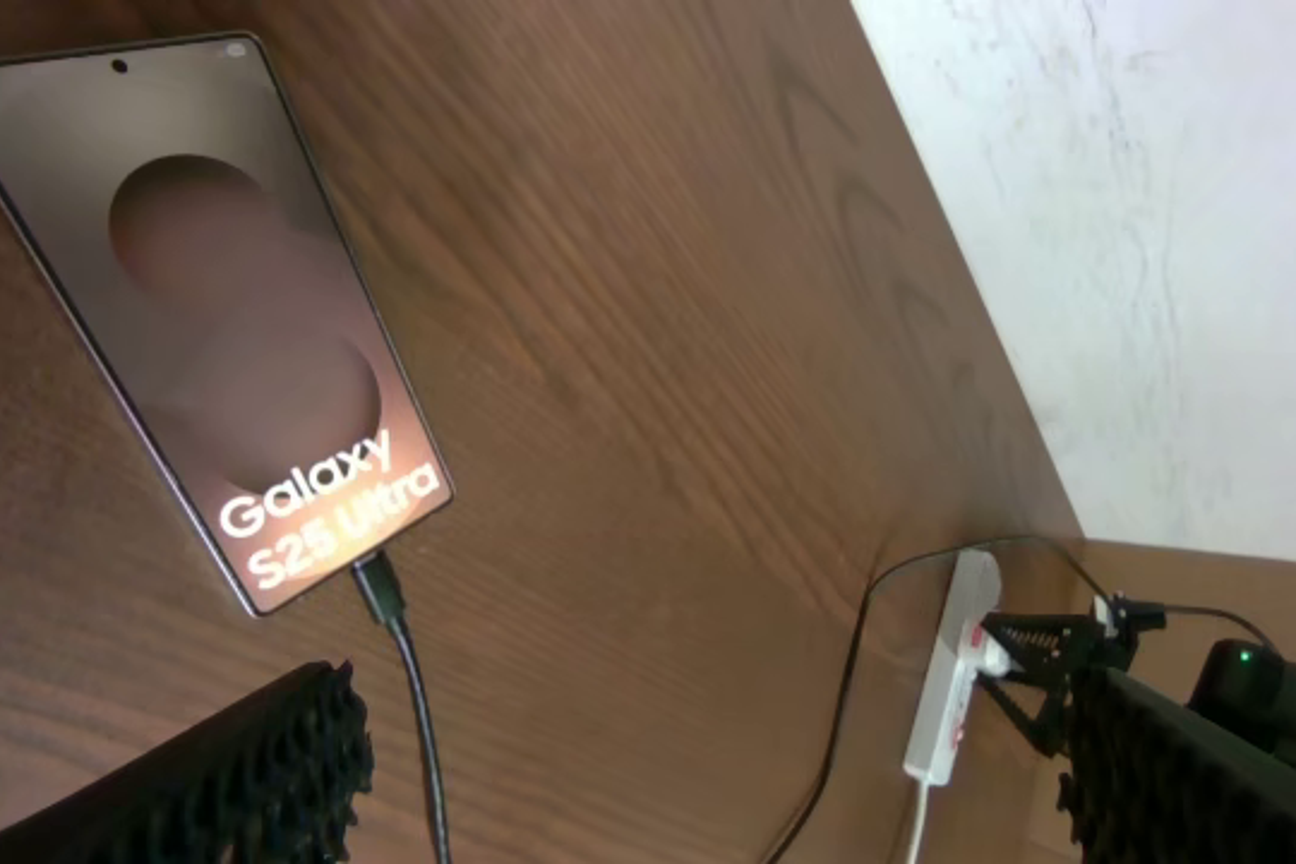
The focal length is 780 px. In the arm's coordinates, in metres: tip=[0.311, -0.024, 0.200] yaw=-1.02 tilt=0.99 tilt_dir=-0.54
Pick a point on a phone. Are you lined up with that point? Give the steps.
Phone: pixel (138, 152)
Spot straight below the gripper: (129, 520)
Gap right in the image ≈ 0.001 m
Gap up in the image ≈ 0.101 m
Image right, in the arm's axes = (cos(yaw), sin(yaw)) = (cos(-1.02), sin(-1.02)) = (0.523, -0.852)
Image up, in the arm's axes = (-sin(yaw), cos(yaw)) = (0.852, 0.523)
Move = gap right · image right + gap up · image up = 0.001 · (0.523, -0.852) + 0.101 · (0.852, 0.523) = (0.087, 0.052) m
Target = tip + move = (0.311, -0.024) + (0.087, 0.052) = (0.398, 0.028) m
Distance to move = √(0.087² + 0.052²) = 0.101 m
Lined up (within 0.02 m)? 0.101 ≥ 0.02, so no
